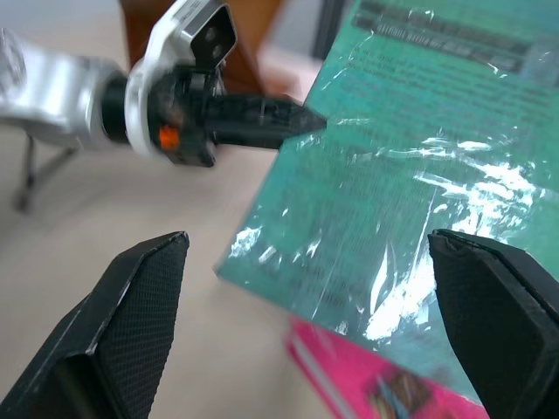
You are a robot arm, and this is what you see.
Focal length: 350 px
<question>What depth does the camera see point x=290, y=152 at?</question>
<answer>about 19.0 centimeters</answer>
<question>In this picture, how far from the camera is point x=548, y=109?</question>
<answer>about 17.1 centimeters</answer>
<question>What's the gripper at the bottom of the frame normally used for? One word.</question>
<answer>Grasping</answer>
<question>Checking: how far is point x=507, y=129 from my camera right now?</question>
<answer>about 17.0 centimeters</answer>
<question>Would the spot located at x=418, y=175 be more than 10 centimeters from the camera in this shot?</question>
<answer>yes</answer>
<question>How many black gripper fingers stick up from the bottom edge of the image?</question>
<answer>Two black fingers stick up from the bottom edge.</answer>
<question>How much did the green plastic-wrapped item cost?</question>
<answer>Can't tell from the photo.</answer>
